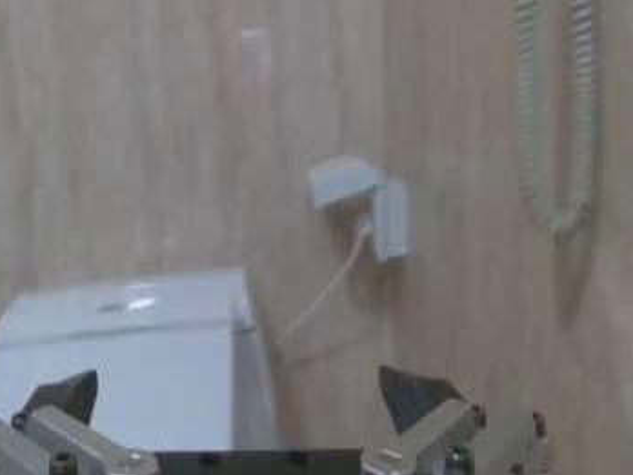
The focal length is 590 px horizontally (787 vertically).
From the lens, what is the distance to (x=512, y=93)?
62.3 cm

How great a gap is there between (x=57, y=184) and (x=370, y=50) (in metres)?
0.627

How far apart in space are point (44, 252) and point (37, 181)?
0.350 ft

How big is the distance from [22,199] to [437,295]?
77.2 centimetres

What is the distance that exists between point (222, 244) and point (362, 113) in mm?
326

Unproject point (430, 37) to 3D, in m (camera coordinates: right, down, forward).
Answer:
(0.151, -0.210, 0.846)

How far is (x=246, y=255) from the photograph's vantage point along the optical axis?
3.745 ft

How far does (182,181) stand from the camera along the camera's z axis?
3.622ft

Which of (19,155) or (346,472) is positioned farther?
(19,155)

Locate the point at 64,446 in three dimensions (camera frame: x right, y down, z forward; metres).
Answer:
(-0.061, 0.038, 0.134)

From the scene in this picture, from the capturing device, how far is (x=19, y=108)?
3.406 ft

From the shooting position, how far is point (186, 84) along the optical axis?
1076mm

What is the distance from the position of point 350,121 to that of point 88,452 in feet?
3.360

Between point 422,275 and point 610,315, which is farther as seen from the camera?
point 422,275

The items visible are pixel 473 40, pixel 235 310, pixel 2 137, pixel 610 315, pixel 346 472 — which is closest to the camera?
pixel 346 472

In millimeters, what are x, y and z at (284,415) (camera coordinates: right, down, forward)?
(-72, 265, 1187)

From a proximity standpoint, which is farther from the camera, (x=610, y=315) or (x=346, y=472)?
(x=610, y=315)

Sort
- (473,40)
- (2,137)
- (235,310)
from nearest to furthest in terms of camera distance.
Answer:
1. (473,40)
2. (235,310)
3. (2,137)

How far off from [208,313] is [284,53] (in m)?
0.426

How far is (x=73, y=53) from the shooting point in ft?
3.401

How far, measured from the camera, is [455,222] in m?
0.803

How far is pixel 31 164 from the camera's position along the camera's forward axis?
1.058m

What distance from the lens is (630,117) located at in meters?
0.452
